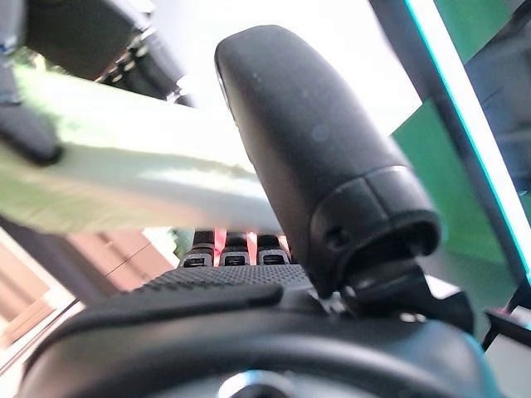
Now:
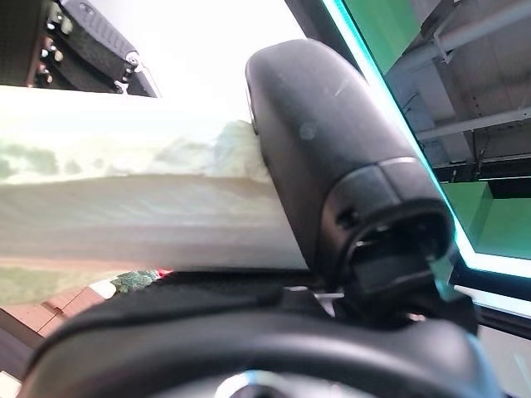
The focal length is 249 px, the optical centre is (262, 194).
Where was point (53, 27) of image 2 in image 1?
out of view
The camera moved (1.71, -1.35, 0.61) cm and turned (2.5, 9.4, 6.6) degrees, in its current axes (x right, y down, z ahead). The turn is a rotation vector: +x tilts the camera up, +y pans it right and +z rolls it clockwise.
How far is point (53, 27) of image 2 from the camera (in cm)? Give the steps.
Same point in image 1: out of view, so can't triangulate
Estimated depth ≈ 12.9 cm
